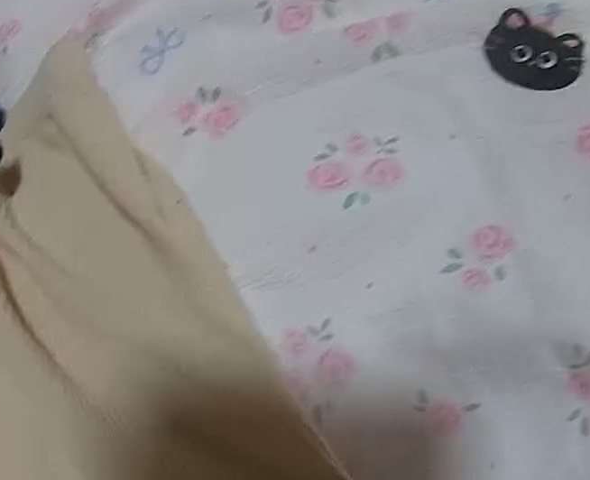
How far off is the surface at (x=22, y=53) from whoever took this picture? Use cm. Maybe 25.6 cm.
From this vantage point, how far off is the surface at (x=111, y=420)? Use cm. Maybe 18.0 cm.
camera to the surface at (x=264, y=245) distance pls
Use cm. Approximately 21.5 cm.
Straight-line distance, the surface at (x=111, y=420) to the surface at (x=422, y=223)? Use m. My estimate is 0.136 m.
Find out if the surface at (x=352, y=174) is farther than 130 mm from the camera yes
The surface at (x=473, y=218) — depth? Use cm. I'd say 20.3 cm.
